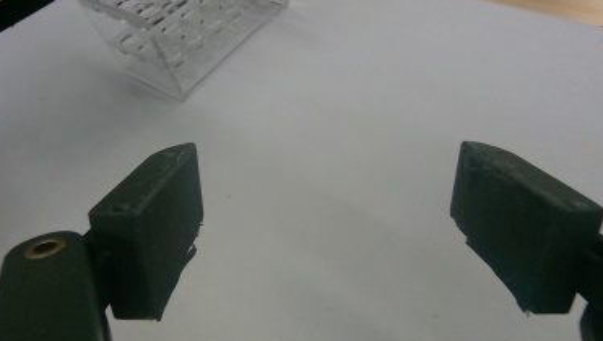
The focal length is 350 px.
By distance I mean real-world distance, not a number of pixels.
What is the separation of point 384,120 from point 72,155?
241 millimetres

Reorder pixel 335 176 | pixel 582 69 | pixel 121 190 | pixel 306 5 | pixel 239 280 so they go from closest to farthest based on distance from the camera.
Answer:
pixel 121 190 < pixel 239 280 < pixel 335 176 < pixel 582 69 < pixel 306 5

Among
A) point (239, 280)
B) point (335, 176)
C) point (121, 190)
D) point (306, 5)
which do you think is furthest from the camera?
point (306, 5)

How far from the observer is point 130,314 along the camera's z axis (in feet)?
0.24

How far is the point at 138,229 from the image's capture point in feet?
0.23

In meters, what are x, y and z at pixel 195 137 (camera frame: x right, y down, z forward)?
(-0.081, -0.026, 0.270)

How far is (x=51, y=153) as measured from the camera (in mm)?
277

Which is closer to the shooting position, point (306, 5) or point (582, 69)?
point (582, 69)

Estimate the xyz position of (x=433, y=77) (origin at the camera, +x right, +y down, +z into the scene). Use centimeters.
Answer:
(10.4, -7.4, 27.7)

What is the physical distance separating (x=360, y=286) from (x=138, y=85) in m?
0.25

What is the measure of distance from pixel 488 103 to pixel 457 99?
0.070 feet

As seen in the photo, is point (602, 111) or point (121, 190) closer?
point (121, 190)

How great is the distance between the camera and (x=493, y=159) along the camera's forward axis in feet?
0.29

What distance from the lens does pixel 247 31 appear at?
331mm

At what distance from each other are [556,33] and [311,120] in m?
0.22

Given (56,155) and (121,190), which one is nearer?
(121,190)

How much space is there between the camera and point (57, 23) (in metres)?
0.39

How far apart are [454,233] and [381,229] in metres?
0.04

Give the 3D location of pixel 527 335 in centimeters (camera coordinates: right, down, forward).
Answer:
(11.0, 8.1, 17.2)

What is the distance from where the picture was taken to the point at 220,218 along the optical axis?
228mm

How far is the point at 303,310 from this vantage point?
19.0 centimetres

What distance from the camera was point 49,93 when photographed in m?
0.32

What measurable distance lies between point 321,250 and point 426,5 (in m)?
0.26
